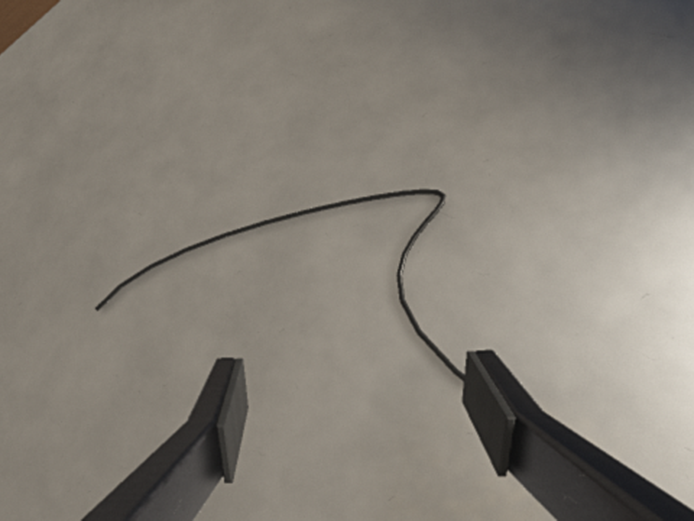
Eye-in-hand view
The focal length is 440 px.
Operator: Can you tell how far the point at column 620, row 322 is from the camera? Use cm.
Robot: approximately 30.0 centimeters
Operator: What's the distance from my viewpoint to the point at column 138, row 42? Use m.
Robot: approximately 0.517 meters
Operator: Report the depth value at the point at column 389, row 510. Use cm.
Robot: approximately 29.5 centimeters
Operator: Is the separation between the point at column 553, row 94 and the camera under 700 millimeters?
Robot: yes
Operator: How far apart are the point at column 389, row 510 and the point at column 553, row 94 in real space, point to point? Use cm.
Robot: approximately 33.1 centimeters
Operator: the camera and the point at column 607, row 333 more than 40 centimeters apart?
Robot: no
